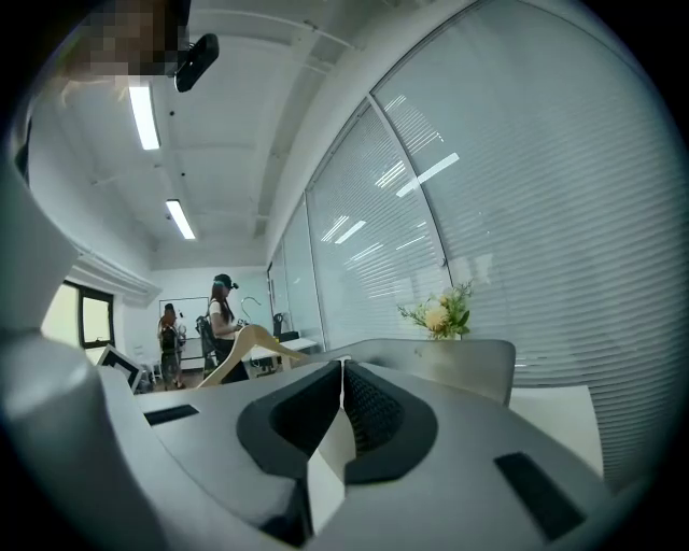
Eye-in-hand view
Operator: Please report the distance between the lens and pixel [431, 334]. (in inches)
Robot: roughly 14.7in
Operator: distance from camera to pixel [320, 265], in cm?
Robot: roughly 137.6cm
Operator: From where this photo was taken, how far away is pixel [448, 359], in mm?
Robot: roughly 274mm
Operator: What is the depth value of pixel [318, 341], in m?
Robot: roughly 1.499m
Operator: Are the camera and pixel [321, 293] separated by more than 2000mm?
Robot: no
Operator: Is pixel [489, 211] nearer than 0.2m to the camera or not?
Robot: no
